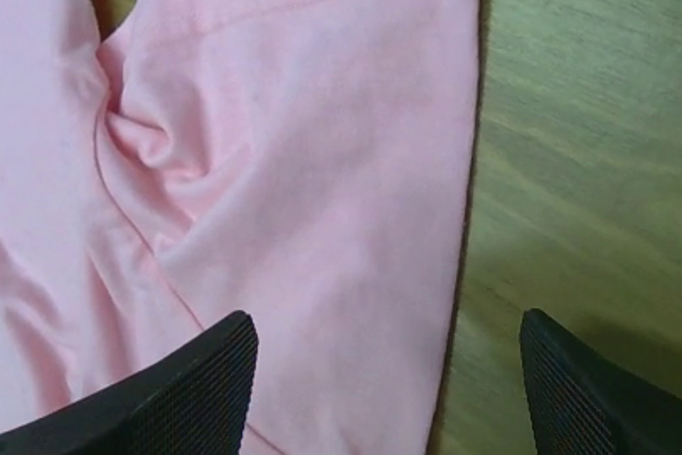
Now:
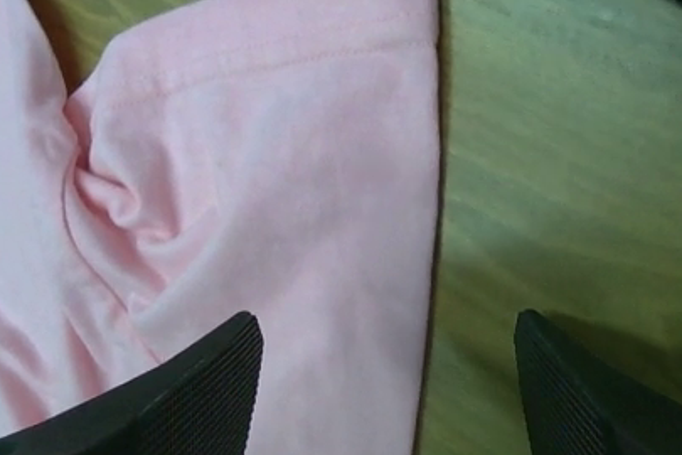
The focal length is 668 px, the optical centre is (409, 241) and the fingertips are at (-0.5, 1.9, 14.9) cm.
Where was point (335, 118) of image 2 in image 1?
[375, 45]
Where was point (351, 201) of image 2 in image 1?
[388, 125]
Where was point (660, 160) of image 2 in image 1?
out of view
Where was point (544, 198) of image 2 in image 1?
[580, 112]
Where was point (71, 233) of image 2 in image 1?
[101, 172]
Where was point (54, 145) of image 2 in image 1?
[87, 87]
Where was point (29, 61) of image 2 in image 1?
[66, 6]
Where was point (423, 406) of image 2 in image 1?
[454, 328]
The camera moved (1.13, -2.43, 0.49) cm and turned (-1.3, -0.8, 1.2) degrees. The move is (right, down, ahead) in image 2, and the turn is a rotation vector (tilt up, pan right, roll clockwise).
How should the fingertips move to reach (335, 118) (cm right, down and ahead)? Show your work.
Match in image 1: (375, 45)
Lens distortion: small
Corrected for the turn = (375, 45) rotated by (1.3, 0.8, -1.2) degrees = (380, 29)
Shift in y = 29 − 118 = -89 px
Pixels from centre = 29 − 241 = -212 px
Depth = (focal length × move down − pixels from centre × move ahead) / shift = (668 × (-2.43) − (-212) × 0.49) / (-89) = (-1623.24 − (-103.88)) / (-89) = -1519.36 / (-89) = 17.1 cm
Right of the camera = (x − centre x) × depth / focal length = (335 − 409) × 17.1 / 668 = -1.9 cm
Down from the camera = (y − centre y) × depth / focal length = (118 − 241) × 17.1 / 668 = -3.1 cm
From the fingertips = (right, down, depth) − fingertips = (-1.9, -3.1, 17.1) − (-0.5, 1.9, 14.9) = (-1.4, -5.0, 2.2) cm
If I closed now, would that point be between the fingertips? no
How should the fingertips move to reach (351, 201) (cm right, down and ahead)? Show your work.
Match in image 1: (388, 125)
Lens distortion: small
Corrected for the turn = (388, 125) rotated by (1.3, 0.8, -1.2) degrees = (395, 110)
Shift in y = 110 − 201 = -91 px
Pixels from centre = 110 − 241 = -131 px
Depth = (focal length × move down − pixels from centre × move ahead) / shift = (668 × (-2.43) − (-131) × 0.49) / (-91) = (-1623.24 − (-64.19)) / (-91) = -1559.05 / (-91) = 17.1 cm
Right of the camera = (x − centre x) × depth / focal length = (351 − 409) × 17.1 / 668 = -1.5 cm
Down from the camera = (y − centre y) × depth / focal length = (201 − 241) × 17.1 / 668 = -1.0 cm
From the fingertips = (right, down, depth) − fingertips = (-1.5, -1.0, 17.1) − (-0.5, 1.9, 14.9) = (-1.0, -2.9, 2.2) cm
If I closed now, would that point be between the fingertips? no
